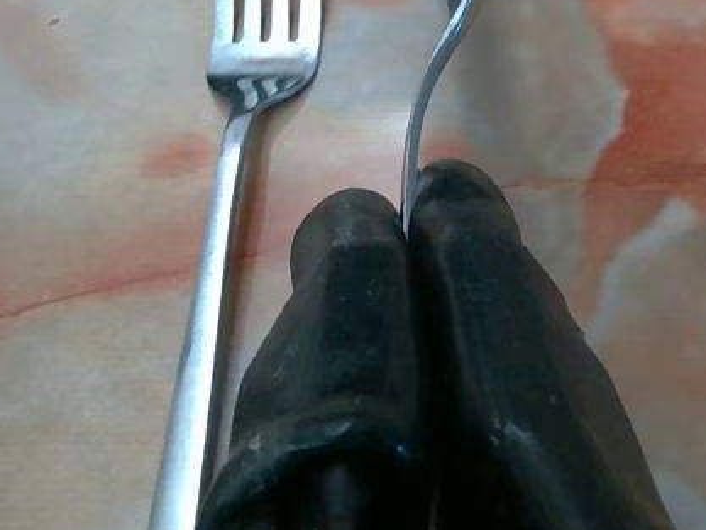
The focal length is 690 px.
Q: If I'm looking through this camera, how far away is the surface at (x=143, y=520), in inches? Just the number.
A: 4
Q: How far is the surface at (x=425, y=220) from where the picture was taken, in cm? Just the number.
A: 10
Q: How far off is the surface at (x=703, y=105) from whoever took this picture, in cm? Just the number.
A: 13
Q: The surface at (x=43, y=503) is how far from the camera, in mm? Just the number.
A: 106
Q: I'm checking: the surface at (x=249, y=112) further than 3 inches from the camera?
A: Yes
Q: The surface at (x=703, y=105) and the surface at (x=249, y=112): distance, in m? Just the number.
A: 0.09
